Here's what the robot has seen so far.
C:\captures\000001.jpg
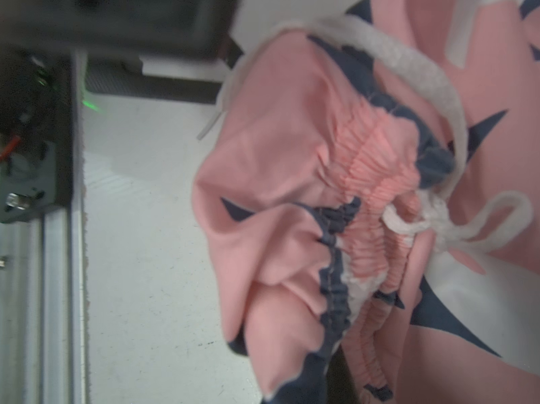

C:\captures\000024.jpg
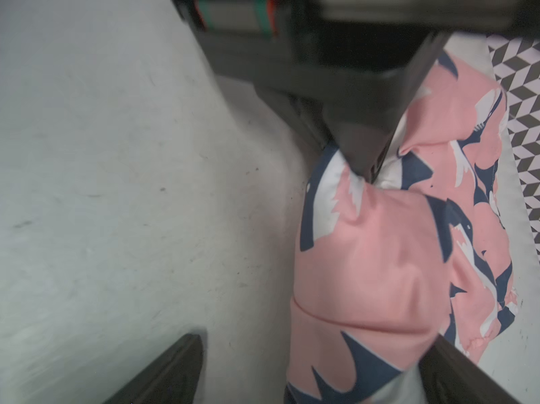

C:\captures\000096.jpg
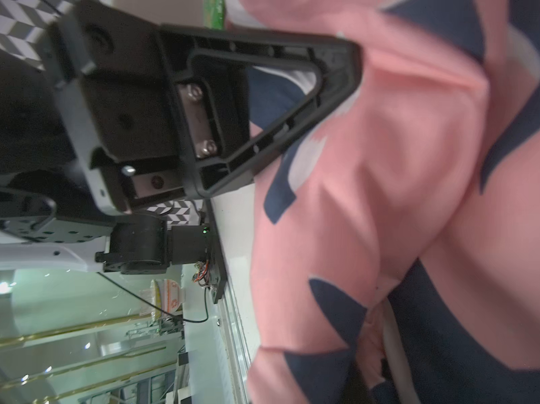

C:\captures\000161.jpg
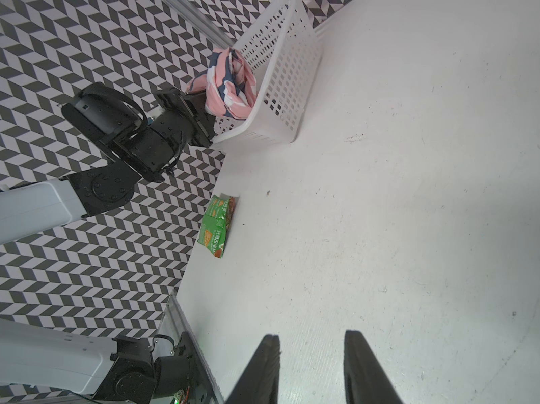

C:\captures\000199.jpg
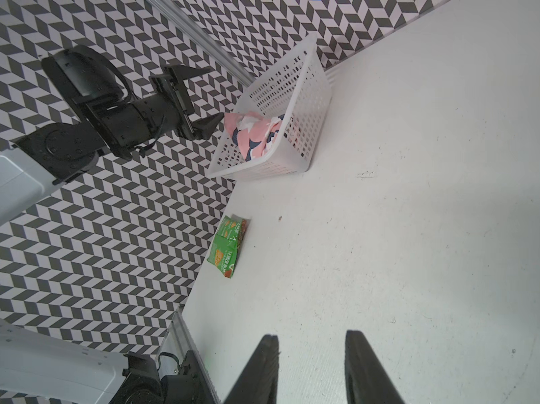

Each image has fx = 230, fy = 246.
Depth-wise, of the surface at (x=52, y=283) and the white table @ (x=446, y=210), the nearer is the white table @ (x=446, y=210).
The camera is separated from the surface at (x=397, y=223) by 10.2 inches.
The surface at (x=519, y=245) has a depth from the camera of 6.8 inches.
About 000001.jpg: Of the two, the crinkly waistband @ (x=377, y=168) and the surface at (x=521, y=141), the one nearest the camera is the crinkly waistband @ (x=377, y=168).
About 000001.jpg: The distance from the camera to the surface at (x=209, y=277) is 6.2 inches.
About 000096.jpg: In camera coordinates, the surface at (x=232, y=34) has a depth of 3.4 inches.
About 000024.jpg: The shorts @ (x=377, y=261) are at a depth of 2.9 inches.
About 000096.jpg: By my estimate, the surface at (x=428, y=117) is 2.0 inches from the camera.
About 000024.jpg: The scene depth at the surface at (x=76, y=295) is 3.5 inches.
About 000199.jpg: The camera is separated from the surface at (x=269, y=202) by 19.6 inches.
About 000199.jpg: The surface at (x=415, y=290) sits 8.6 inches from the camera.
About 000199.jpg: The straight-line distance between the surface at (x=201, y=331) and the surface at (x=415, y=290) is 18.5 inches.
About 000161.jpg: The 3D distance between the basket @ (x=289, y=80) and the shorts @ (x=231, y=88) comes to 3.7 inches.
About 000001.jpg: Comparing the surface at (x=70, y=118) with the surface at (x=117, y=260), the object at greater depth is the surface at (x=70, y=118).
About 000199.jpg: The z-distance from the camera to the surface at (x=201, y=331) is 20.6 inches.
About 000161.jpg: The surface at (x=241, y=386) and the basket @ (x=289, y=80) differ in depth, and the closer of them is the surface at (x=241, y=386).
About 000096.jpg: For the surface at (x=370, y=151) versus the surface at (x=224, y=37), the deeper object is the surface at (x=224, y=37).
